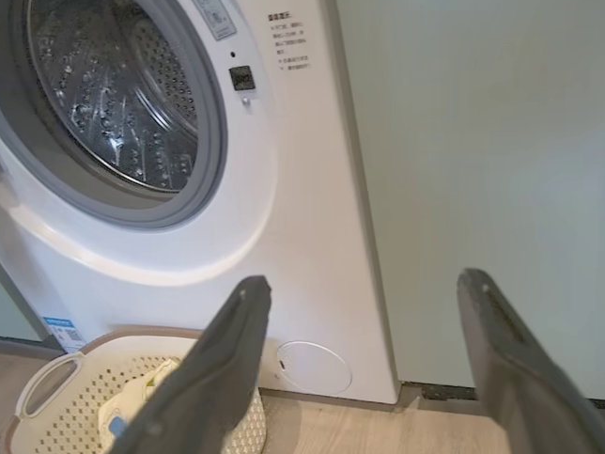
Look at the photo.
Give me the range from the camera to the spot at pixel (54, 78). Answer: Roughly 605 mm
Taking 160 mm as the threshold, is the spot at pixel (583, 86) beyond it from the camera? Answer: Yep
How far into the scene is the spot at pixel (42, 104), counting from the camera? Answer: Roughly 625 mm
